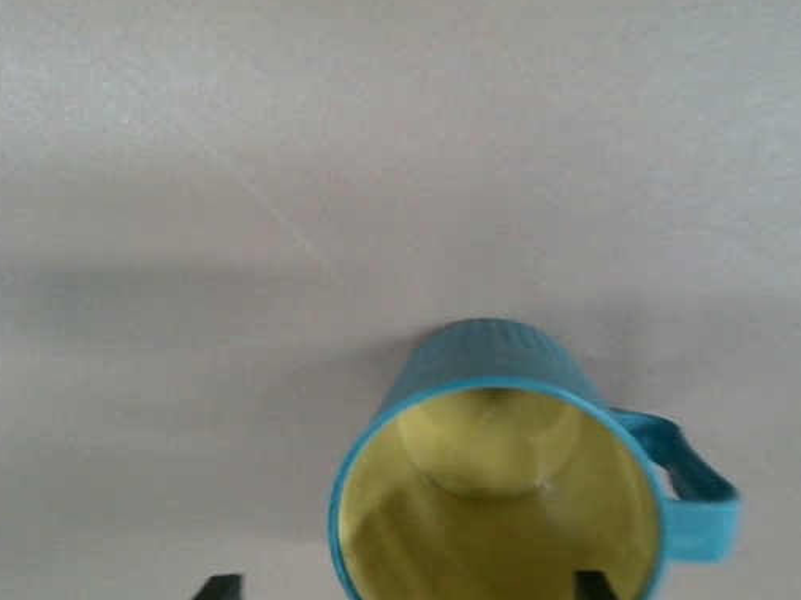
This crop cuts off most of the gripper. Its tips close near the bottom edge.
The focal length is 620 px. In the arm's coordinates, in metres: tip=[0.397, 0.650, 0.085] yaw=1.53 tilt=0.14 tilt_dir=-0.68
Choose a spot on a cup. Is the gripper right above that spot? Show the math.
Cup: at (493, 480)
Spot straight below the gripper: (434, 476)
Error right in the image ≈ 0.022 m
Error up in the image ≈ -0.002 m
Image right, in the arm's axes = (cos(yaw), sin(yaw)) = (cos(1.53), sin(1.53)) = (0.041, 0.999)
Image up, in the arm's axes = (-sin(yaw), cos(yaw)) = (-0.999, 0.041)
Move = error right × image right + error up × image up = 0.022 × (0.041, 0.999) + (-0.002) × (-0.999, 0.041) = (0.003, 0.022) m
Goal = tip + move = (0.397, 0.650) + (0.003, 0.022) = (0.400, 0.672) m
Distance to move = √(0.003² + 0.022²) = 0.022 m
Lined up (within 0.02 m)? 0.022 ≥ 0.02, so no
